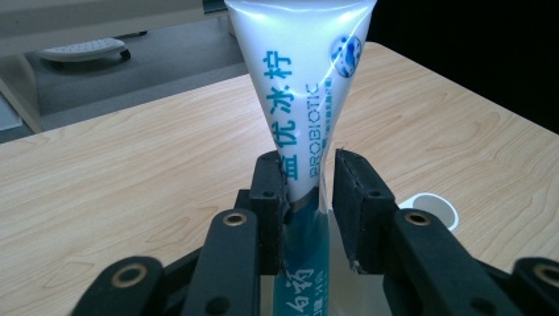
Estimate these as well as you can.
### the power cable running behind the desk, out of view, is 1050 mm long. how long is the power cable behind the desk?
1050 mm

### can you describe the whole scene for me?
a black two-fingered gripper is pinching a white and teal tube-like package with chinese characters and the word probiotic on it, above a light wood-grain tabletop. a white, round-rimmed hollow object is partly visible behind the right finger. past the table there's a grey floor with a wheeled base on it, and the upper right is very dark.

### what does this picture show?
a black gripper holding a white and teal printed package over a light wooden table.

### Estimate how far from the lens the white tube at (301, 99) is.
3.2 in

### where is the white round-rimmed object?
it's on the table, behind the gripper's right finger.

